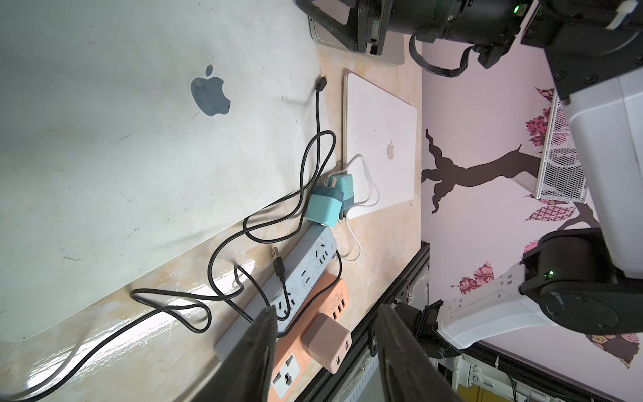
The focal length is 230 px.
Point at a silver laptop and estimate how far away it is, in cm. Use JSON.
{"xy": [380, 119], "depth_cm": 42.2}
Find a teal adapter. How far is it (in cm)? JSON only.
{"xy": [327, 197], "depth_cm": 28.2}
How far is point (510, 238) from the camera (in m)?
0.641
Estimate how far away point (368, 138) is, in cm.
39.3
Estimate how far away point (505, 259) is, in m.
0.659
